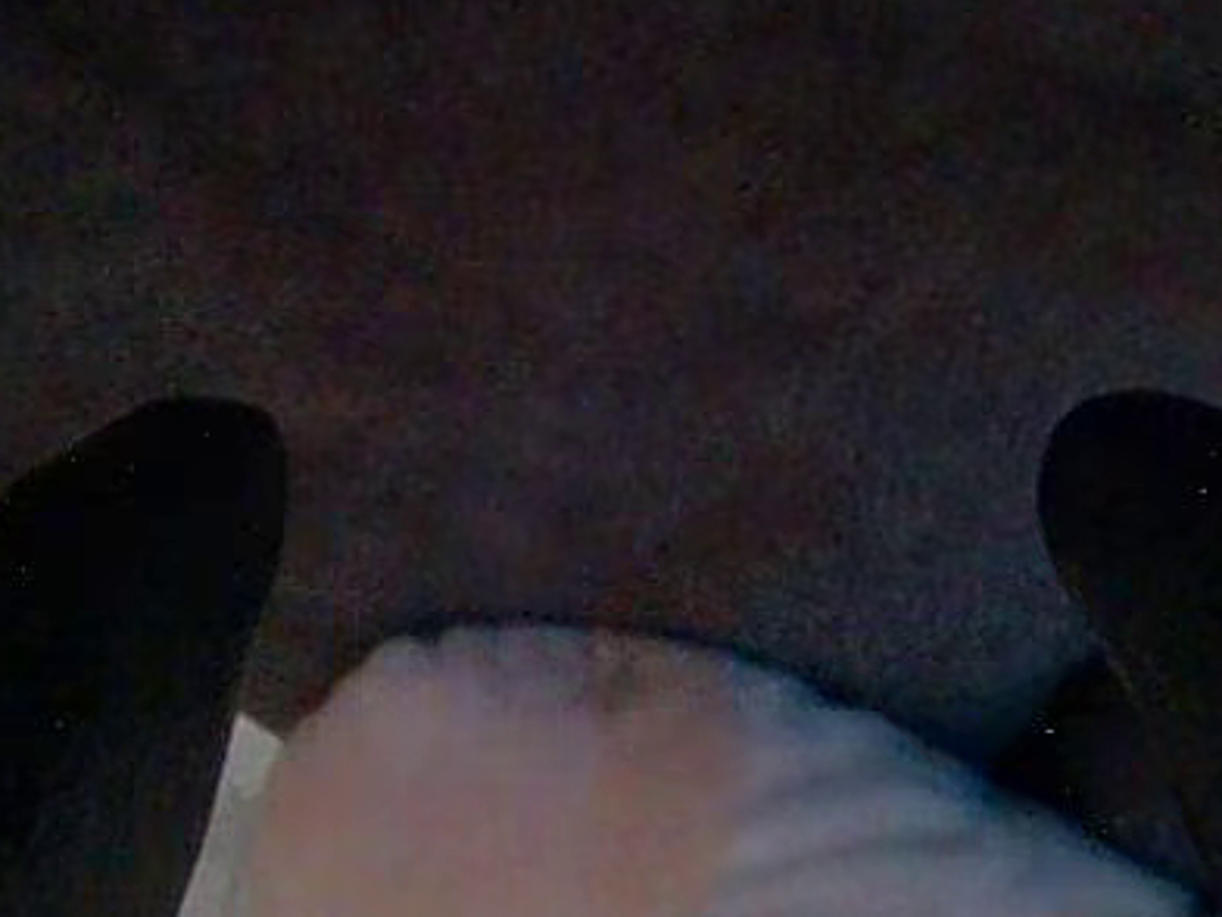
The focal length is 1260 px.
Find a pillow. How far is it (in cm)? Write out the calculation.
Location: (572, 868)
Endpoints: (254, 868), (1136, 868)
Apparent span = 1136 − 254 = 882 px
Real span ≈ 14.9 cm
Depth = focal length × real span / apparent span = 1260 × 14.9 / 882 = 21.3 cm
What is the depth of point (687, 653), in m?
0.206
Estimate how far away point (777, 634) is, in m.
0.206
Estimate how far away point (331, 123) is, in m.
0.134
